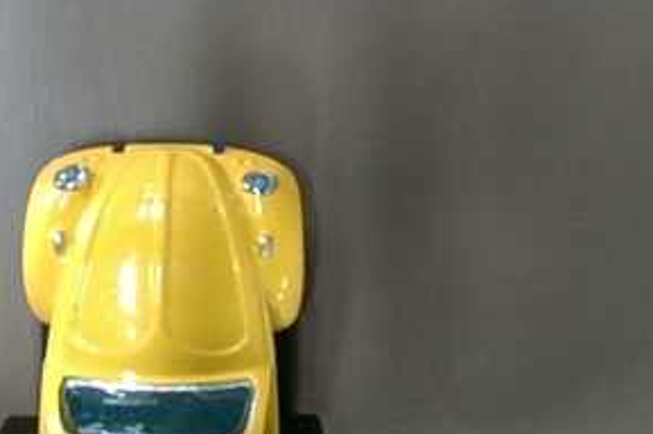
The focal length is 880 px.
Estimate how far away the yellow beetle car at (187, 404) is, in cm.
13.5
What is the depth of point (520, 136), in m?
0.16
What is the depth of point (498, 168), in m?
0.16
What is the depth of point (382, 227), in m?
0.16
